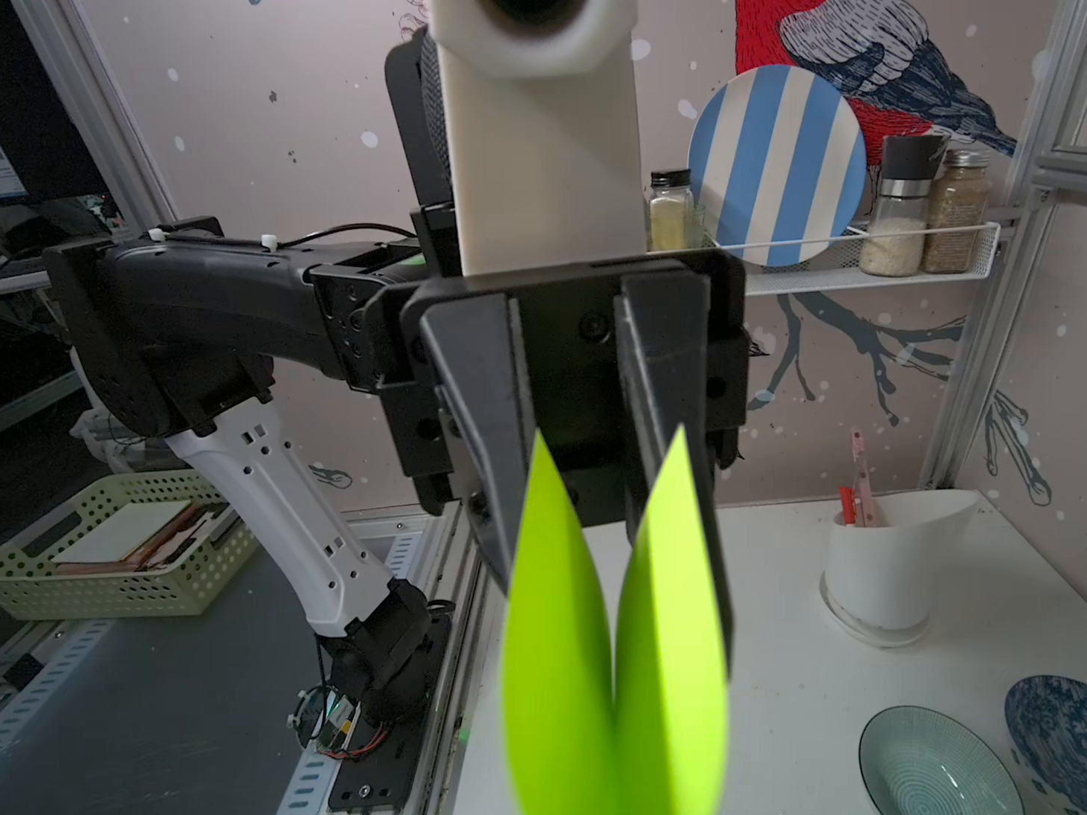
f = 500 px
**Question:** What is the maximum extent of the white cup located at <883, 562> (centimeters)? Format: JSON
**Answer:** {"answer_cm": 16.3}

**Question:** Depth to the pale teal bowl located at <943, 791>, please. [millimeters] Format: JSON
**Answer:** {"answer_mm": 415}

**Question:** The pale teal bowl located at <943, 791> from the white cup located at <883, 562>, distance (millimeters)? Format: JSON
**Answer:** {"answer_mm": 178}

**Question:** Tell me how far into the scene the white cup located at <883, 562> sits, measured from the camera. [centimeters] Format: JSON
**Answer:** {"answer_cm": 49.4}

